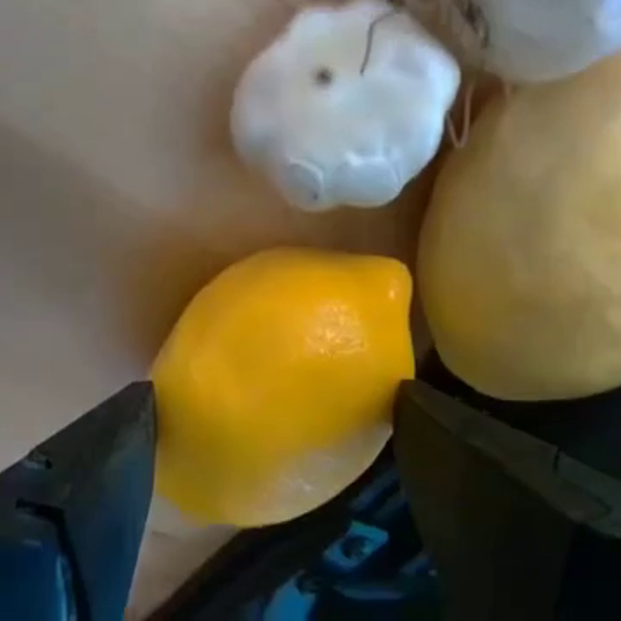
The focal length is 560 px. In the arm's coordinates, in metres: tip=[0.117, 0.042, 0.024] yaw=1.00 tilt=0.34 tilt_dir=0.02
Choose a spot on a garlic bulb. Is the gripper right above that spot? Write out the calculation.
Garlic bulb: at (345, 104)
Spot straight below the gripper: (287, 402)
Error right in the image ~ 0.009 m
Error up in the image ~ 0.052 m
Image right, in the arm's axes = (cos(yaw), sin(yaw)) = (cos(1.00), sin(1.00)) = (0.540, 0.841)
Image up, in the arm's axes = (-sin(yaw), cos(yaw)) = (-0.841, 0.540)
Move = error right * image right + error up * image up = 0.009 * (0.540, 0.841) + 0.052 * (-0.841, 0.540) = (-0.039, 0.036) m
Goal = tip + move = (0.117, 0.042) + (-0.039, 0.036) = (0.078, 0.078) m
Length of the move = sqrt((-0.039)**2 + 0.036**2) = 0.053 m
Lined up (within 0.02 m)? 0.053 >= 0.02, so no
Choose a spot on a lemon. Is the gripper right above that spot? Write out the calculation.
Lemon: at (288, 380)
Spot straight below the gripper: (287, 402)
Error right in the image ~ -0.001 m
Error up in the image ~ 0.008 m
Image right, in the arm's axes = (cos(yaw), sin(yaw)) = (cos(1.00), sin(1.00)) = (0.540, 0.841)
Image up, in the arm's axes = (-sin(yaw), cos(yaw)) = (-0.841, 0.540)
Move = error right * image right + error up * image up = -0.001 * (0.540, 0.841) + 0.008 * (-0.841, 0.540) = (-0.007, 0.003) m
Goal = tip + move = (0.117, 0.042) + (-0.007, 0.003) = (0.110, 0.045) m
Length of the move = sqrt((-0.007)**2 + 0.003**2) = 0.008 m
Lined up (within 0.02 m)? 0.008 < 0.02, so yes
